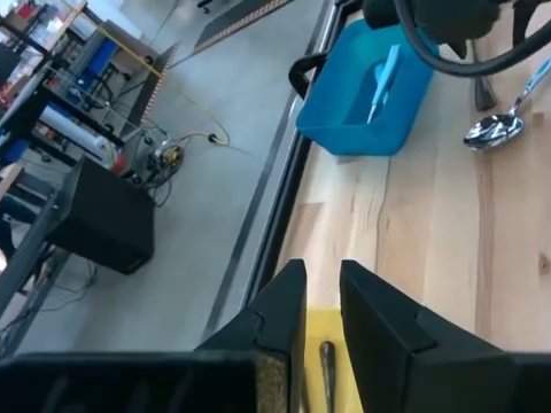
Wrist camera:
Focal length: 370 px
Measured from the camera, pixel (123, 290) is 2.40 m away.
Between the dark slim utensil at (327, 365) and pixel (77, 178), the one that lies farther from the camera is pixel (77, 178).
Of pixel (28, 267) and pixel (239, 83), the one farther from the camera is pixel (239, 83).
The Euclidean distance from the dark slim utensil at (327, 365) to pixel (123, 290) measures 2.33 m.
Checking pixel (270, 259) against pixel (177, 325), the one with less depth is pixel (270, 259).
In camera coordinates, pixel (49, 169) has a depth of 3.16 m.
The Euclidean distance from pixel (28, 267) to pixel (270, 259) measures 2.36 m.
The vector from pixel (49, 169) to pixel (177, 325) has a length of 2.09 m.
